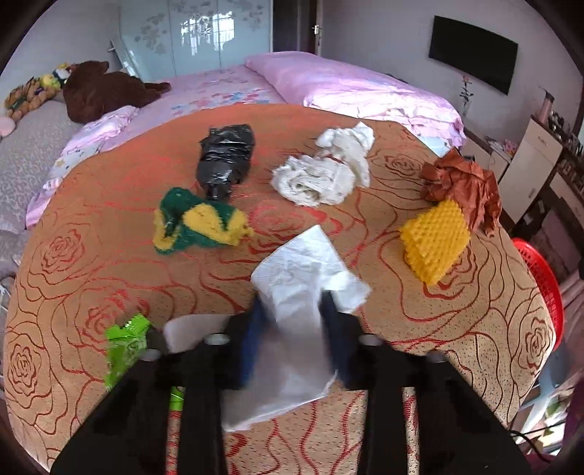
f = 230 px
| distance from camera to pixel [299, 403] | 8.1 cm |
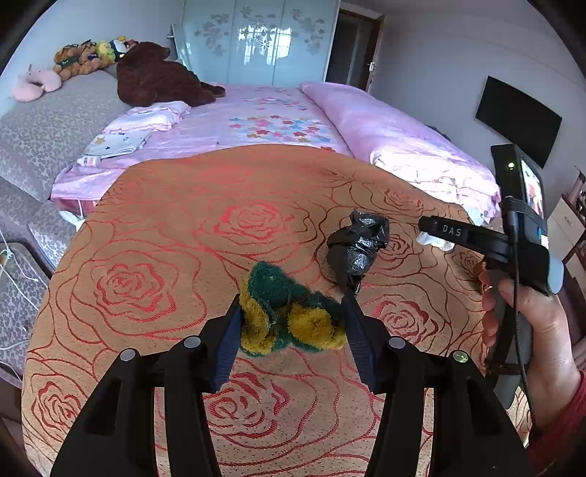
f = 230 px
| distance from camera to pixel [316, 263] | 20.0 cm |
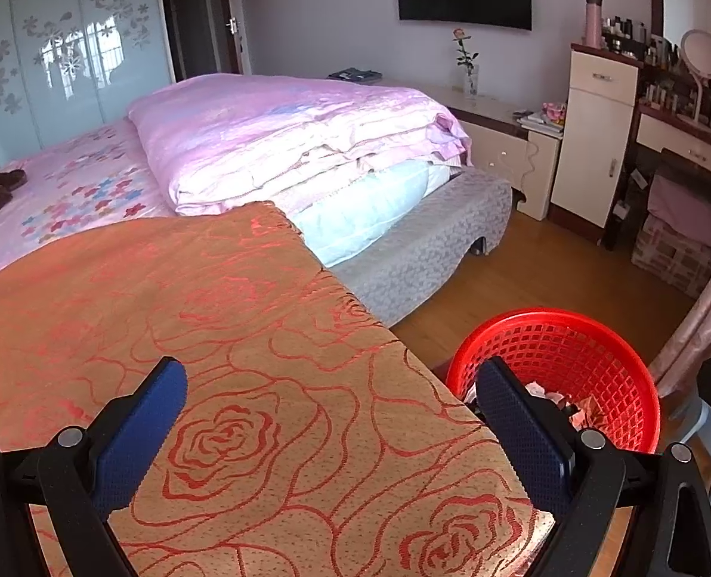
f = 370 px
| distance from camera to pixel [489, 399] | 10.2 cm |
